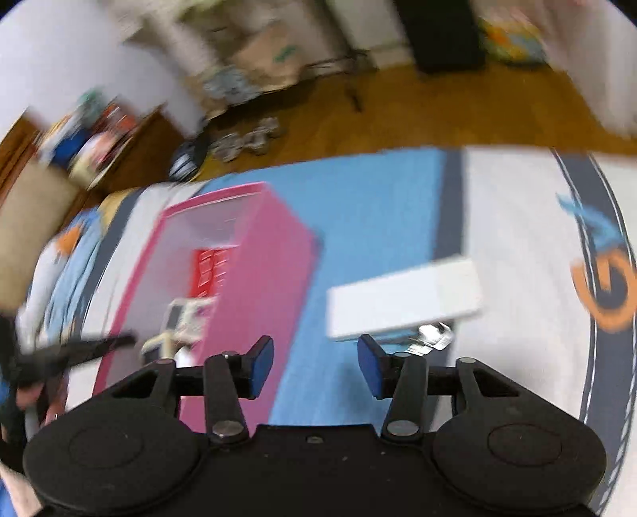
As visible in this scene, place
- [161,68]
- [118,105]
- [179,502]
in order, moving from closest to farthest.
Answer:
[179,502] → [118,105] → [161,68]

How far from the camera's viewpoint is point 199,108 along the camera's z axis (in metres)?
1.530

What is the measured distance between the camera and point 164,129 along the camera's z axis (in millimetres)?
1051

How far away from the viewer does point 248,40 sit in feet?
3.683

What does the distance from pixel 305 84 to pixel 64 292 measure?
1633 mm

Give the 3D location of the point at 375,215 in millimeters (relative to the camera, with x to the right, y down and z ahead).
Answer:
(66, -68, 318)

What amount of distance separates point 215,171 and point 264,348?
116.3 cm

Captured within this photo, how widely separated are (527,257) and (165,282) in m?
0.435

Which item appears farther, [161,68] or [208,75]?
[161,68]

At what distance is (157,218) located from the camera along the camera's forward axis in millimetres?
611

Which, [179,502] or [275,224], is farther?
[275,224]

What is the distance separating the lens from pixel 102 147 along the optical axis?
847 mm

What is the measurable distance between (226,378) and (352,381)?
18.6cm

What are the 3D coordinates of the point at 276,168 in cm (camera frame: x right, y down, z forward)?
(-6.2, -17.9, 46.1)

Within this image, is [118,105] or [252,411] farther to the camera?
[118,105]

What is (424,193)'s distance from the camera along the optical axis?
0.986ft

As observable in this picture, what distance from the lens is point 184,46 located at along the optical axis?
0.858 meters

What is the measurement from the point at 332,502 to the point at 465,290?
0.696ft

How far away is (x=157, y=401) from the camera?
0.213 ft

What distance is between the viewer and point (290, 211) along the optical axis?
0.293 m

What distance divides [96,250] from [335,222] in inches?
31.85

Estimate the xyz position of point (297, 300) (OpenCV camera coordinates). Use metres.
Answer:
(-0.018, 0.024, 0.304)

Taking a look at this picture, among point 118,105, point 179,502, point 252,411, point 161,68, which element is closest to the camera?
point 179,502
